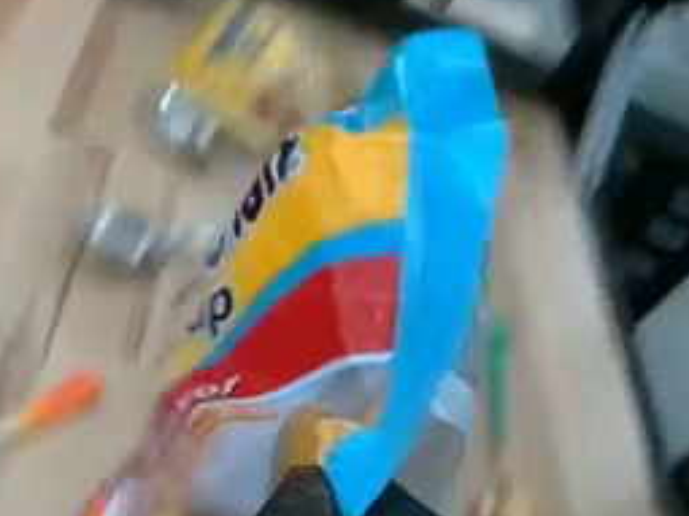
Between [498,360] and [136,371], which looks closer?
[136,371]

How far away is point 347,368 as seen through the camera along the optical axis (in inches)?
4.46

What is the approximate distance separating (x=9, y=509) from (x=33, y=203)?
19.0 centimetres

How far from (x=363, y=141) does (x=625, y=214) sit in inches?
32.48

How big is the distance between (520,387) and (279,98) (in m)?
0.242

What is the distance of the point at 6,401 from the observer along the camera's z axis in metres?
0.380

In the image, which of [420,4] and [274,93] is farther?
[420,4]

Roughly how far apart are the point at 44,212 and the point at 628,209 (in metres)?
0.616

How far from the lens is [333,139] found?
0.133 metres

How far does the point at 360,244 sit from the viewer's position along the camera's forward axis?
12.1 centimetres

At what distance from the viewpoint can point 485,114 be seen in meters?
0.128

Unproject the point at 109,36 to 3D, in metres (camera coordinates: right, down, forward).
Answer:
(-0.166, -0.155, 0.619)

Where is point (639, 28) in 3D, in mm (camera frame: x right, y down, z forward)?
(242, -189, 782)

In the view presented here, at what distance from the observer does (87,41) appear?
0.602 m

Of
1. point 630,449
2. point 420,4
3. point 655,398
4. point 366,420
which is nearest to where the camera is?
point 366,420

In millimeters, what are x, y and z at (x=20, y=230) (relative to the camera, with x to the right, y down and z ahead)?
(-173, -15, 455)

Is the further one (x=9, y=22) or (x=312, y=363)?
(x=9, y=22)

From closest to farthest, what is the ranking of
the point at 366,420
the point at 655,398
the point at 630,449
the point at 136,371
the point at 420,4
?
the point at 366,420
the point at 136,371
the point at 630,449
the point at 655,398
the point at 420,4

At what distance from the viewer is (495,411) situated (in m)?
0.522

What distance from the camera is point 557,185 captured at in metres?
0.756

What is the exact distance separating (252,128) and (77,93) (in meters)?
0.115

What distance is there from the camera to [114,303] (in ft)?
1.475

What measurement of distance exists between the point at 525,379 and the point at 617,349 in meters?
0.101
